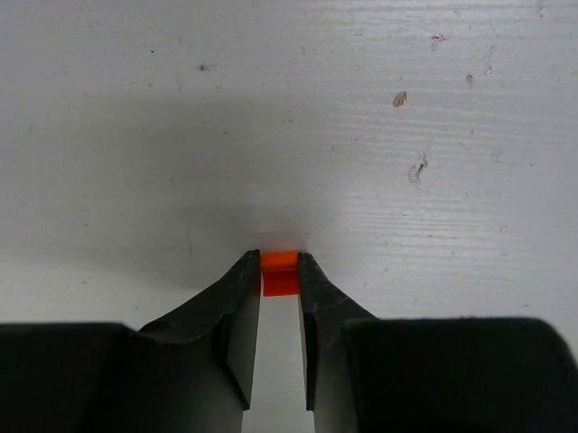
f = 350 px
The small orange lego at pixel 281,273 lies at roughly 14.6 cm from the camera.
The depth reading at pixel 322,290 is 9.8 cm.
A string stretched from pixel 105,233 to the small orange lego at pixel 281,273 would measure 7.6 cm.
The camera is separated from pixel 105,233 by 14.8 cm.
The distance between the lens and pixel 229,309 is 8.5 cm.
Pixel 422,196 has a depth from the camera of 13.9 cm.
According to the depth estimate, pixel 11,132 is 13.2 cm from the camera.
